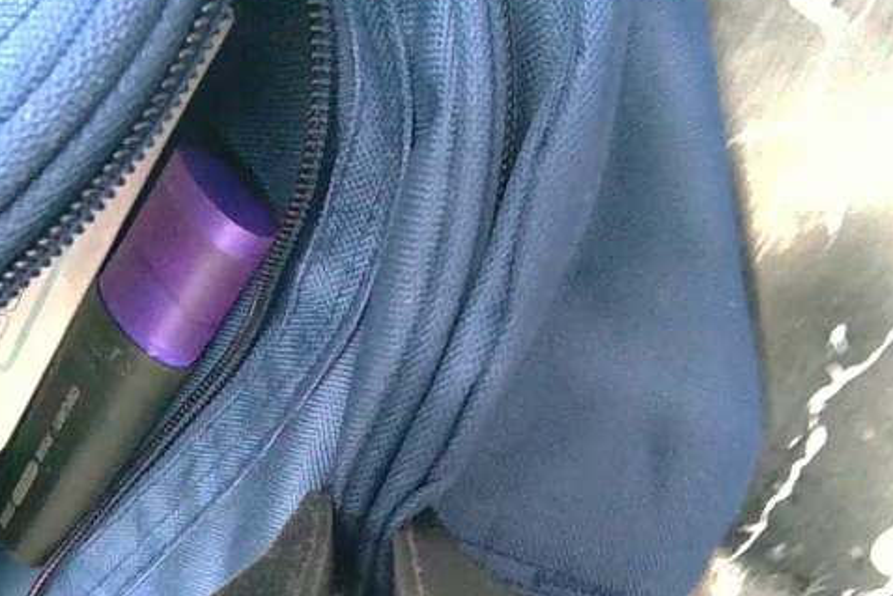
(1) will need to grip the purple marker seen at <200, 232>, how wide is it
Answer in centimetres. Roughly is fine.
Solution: 2 centimetres
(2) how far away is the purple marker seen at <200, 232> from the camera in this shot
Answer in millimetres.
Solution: 130 millimetres
